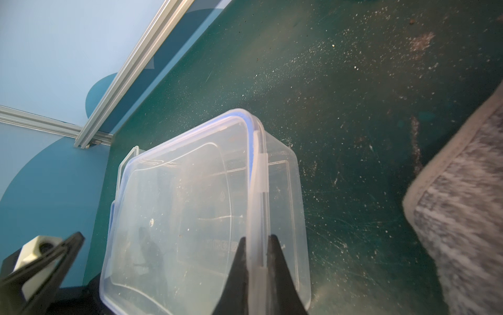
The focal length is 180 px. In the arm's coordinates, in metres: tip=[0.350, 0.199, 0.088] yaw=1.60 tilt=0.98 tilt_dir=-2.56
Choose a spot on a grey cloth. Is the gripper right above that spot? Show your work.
Grey cloth: pixel (453, 200)
Where the gripper would land: (309, 235)
Error right in the picture ~ 0.090 m
Error up in the picture ~ 0.024 m
Picture right, in the arm's axes = (cos(yaw), sin(yaw)) = (cos(1.60), sin(1.60)) = (-0.029, 1.000)
Picture up, in the arm's axes = (-sin(yaw), cos(yaw)) = (-1.000, -0.029)
Move = error right * picture right + error up * picture up = 0.090 * (-0.029, 1.000) + 0.024 * (-1.000, -0.029) = (-0.027, 0.089) m
Goal = tip + move = (0.350, 0.199) + (-0.027, 0.089) = (0.323, 0.288) m
Length of the move = sqrt((-0.027)**2 + 0.089**2) = 0.093 m
Lined up (within 0.02 m)? 0.093 >= 0.02, so no
